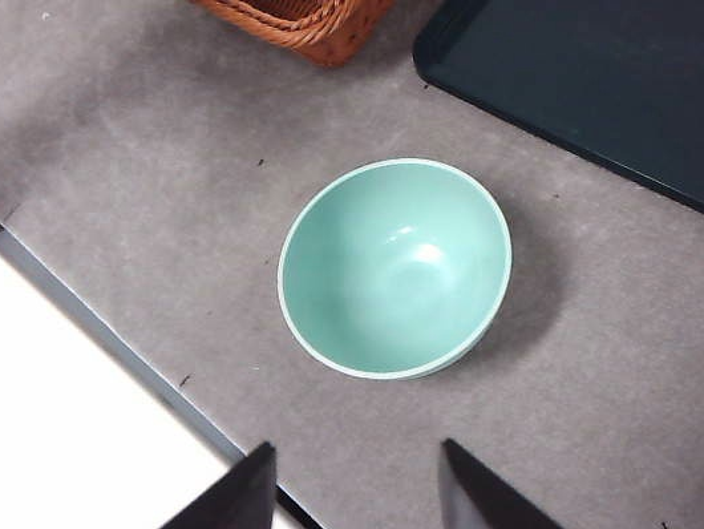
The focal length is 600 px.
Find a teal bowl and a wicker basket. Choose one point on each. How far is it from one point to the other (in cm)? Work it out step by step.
Teal bowl: pixel (395, 262), depth ~ 35.9 cm
Wicker basket: pixel (324, 29), depth ~ 35.9 cm
Difference in the image plane ~ 14.5 cm
Depth difference = 35.9 - 35.9 = 0.0 cm
Distance = sqrt(difference in the image plane**2 + depth difference**2) = sqrt(14.5**2 + 0.0**2) = 14.5 cm
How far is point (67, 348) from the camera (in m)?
0.414
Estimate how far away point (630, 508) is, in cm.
28.4
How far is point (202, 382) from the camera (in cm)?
37.5
